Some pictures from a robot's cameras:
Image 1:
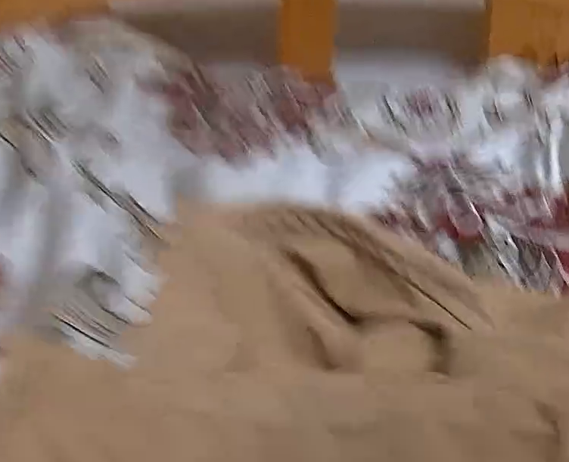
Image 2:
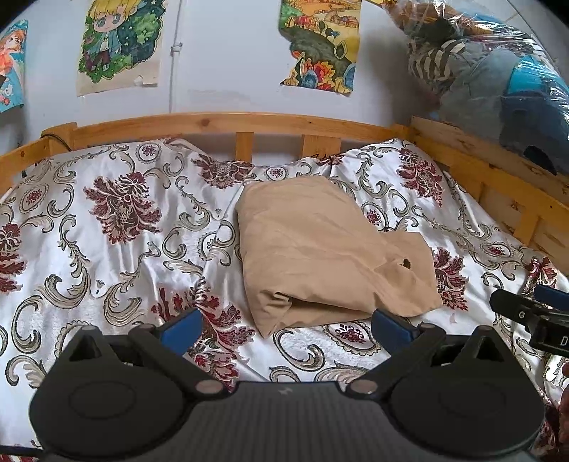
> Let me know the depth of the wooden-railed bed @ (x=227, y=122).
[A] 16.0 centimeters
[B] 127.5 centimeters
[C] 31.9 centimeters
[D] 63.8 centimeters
D
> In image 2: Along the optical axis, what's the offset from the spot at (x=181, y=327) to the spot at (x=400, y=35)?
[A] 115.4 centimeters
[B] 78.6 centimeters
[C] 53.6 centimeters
C
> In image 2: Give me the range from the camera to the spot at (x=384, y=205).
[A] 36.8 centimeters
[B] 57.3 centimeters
B
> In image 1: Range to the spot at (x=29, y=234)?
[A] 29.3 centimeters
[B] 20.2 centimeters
A
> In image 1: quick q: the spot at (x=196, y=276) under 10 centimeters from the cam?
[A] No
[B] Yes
A
